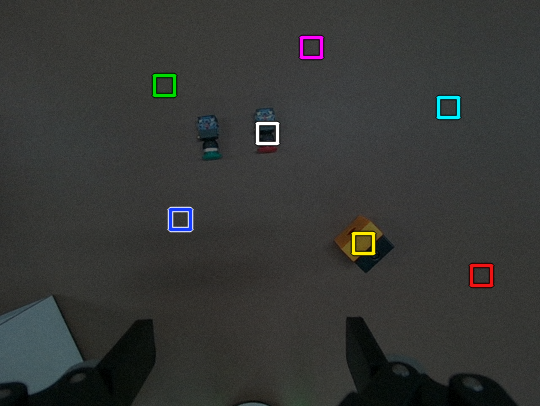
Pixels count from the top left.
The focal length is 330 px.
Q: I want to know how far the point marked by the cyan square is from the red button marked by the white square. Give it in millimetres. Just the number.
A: 349
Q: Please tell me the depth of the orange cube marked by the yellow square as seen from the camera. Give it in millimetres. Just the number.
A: 577
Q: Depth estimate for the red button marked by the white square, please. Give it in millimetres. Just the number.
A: 609
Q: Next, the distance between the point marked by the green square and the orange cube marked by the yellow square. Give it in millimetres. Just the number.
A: 470
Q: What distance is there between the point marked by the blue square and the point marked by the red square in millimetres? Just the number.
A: 623
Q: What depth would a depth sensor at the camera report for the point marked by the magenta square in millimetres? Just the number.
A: 608
